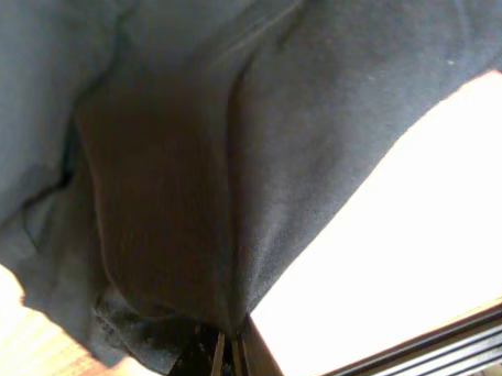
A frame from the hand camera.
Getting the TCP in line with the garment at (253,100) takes 14mm to the right and 34mm up.
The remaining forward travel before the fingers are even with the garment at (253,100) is 130mm.
